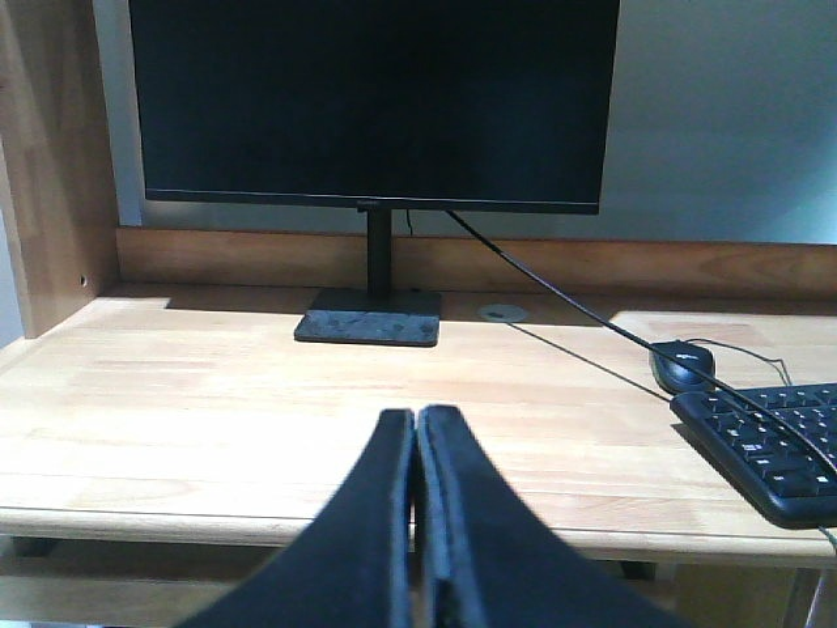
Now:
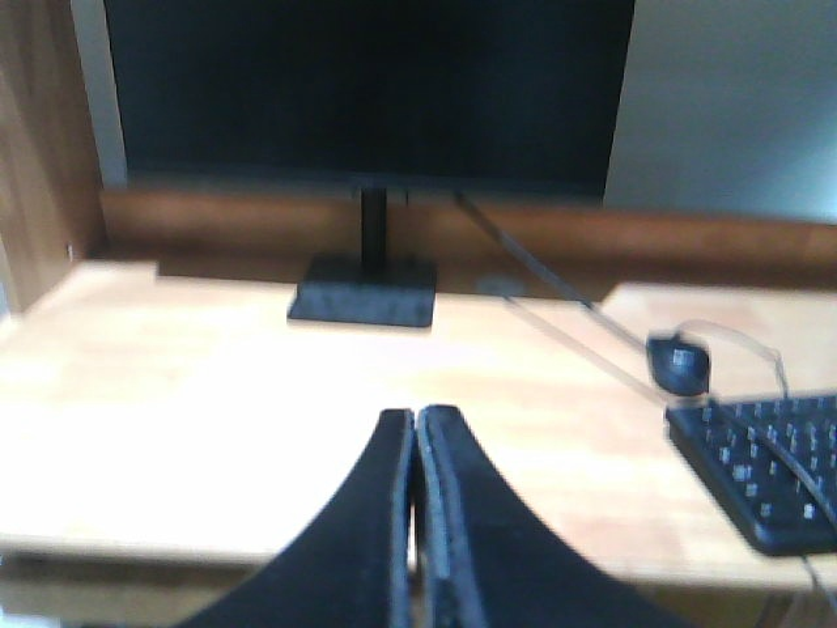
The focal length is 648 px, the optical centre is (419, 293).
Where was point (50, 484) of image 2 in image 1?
[56, 471]
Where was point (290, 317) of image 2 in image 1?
[298, 338]
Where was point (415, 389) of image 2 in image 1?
[421, 393]
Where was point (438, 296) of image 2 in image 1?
[443, 322]
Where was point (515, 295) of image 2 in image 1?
[518, 321]
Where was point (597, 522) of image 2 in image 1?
[608, 499]
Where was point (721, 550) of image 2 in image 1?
[736, 521]
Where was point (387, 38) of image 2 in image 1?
[391, 69]
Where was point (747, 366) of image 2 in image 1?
[751, 373]
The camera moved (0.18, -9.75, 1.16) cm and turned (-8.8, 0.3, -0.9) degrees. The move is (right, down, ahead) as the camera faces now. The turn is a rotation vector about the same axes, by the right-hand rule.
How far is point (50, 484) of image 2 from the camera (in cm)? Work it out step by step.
In image 1: (56, 471)
Lens distortion: small
With the camera's turn undone = (56, 471) rotated by (8.8, -0.3, 0.9) degrees = (60, 362)
Parallax in y = 362 - 484 = -122 px
Pixels from centre = 362 - 293 = 69 px
Depth = (focal length × move down - pixels from centre × move ahead) / parallax = (648 × (-9.75) - 69 × 1.16) / (-122) = (-6318 - 80.04) / (-122) = -6398.04 / (-122) = 52.4 cm
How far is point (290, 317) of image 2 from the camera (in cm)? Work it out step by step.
In image 1: (298, 338)
Lens distortion: small
With the camera's turn undone = (298, 338) rotated by (8.8, -0.3, 0.9) degrees = (294, 236)
Parallax in y = 236 - 317 = -81 px
Pixels from centre = 236 - 293 = -57 px
Depth = (focal length × move down - pixels from centre × move ahead) / parallax = (648 × (-9.75) - (-57) × 1.16) / (-81) = (-6318 - (-66.12)) / (-81) = -6251.88 / (-81) = 77.2 cm
